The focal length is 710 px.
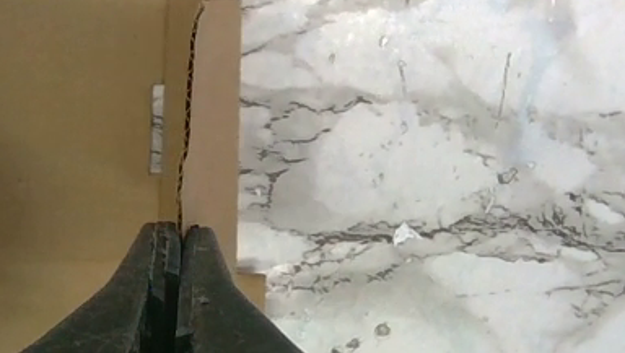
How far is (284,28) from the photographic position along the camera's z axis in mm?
233

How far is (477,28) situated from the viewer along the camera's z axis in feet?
0.828

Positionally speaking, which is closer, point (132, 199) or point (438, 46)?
point (132, 199)

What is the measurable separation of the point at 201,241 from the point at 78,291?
0.393ft

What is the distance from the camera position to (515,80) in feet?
0.856

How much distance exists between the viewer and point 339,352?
0.267 meters

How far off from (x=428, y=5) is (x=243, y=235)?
0.100 m

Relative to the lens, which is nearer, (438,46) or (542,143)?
(438,46)

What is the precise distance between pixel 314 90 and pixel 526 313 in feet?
0.400

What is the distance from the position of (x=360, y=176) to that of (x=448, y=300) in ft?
0.199

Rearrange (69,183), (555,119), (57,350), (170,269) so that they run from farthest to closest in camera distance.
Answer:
1. (555,119)
2. (69,183)
3. (170,269)
4. (57,350)

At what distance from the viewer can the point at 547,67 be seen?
26.3 centimetres

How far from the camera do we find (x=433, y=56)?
250 mm

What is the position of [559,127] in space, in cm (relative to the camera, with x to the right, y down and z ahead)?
(8.8, -1.8, 27.0)

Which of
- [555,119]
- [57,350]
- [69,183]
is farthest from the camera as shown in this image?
[555,119]

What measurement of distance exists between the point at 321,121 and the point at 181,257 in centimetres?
13.1

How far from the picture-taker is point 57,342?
0.082 meters

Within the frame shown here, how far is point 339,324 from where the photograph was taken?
26.4 cm

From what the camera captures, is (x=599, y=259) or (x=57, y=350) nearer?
(x=57, y=350)

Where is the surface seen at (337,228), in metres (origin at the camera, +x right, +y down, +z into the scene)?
(0.008, 0.018, 0.255)

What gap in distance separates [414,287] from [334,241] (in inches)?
1.44

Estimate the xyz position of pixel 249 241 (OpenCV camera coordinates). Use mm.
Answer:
(-22, 23, 246)

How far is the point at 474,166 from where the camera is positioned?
0.867ft
